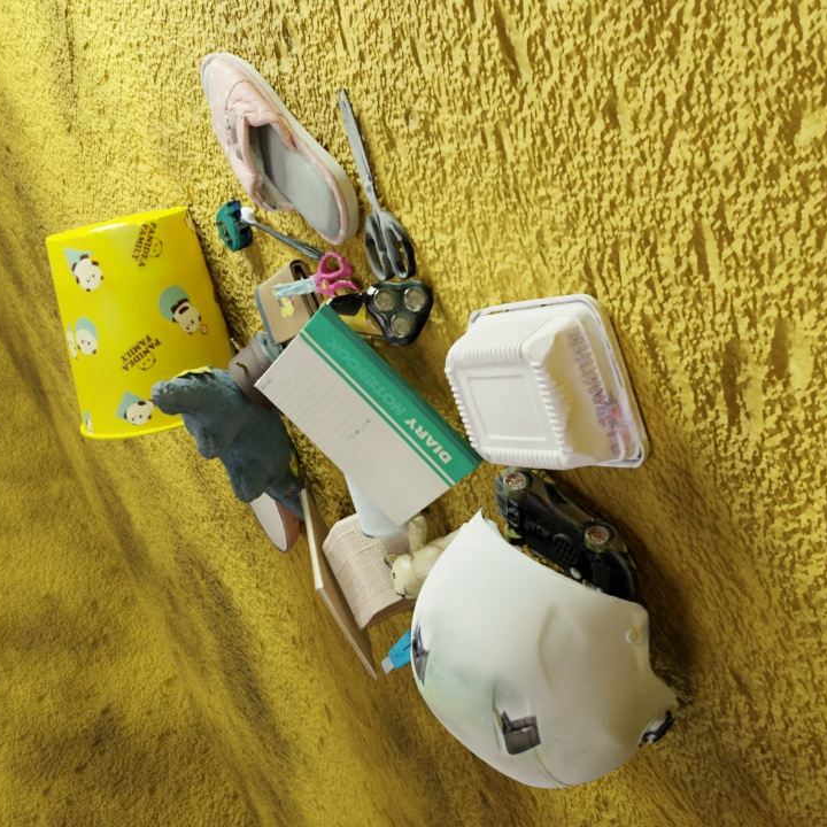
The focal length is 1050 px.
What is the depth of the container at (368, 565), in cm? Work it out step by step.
Edges: (351, 515), (393, 615)
Actual size across the line of sight ~ 12.3 cm
Apparent size = sqrt((393 - 351)**2 + (615 - 515)**2) = 108 px
Depth = focal length * actual size / apparent size = 1050 * 12.3 / 108 = 119.6 cm
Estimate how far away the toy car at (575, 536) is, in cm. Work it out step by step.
Edges: (495, 491), (636, 573)
Actual size across the line of sight ~ 13.5 cm
Apparent size = sqrt((636 - 495)**2 + (573 - 491)**2) = 163 px
Depth = focal length * actual size / apparent size = 1050 * 13.5 / 163 = 87.0 cm
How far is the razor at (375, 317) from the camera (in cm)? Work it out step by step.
Edges: (329, 305), (433, 300)
Actual size across the line of sight ~ 9.8 cm
Apparent size = sqrt((433 - 329)**2 + (305 - 300)**2) = 104 px
Depth = focal length * actual size / apparent size = 1050 * 9.8 / 104 = 98.9 cm
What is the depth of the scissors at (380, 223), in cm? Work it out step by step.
Edges: (337, 90), (406, 279)
Actual size across the line of sight ~ 18.1 cm
Apparent size = sqrt((406 - 337)**2 + (279 - 90)**2) = 201 px
Depth = focal length * actual size / apparent size = 1050 * 18.1 / 201 = 94.6 cm
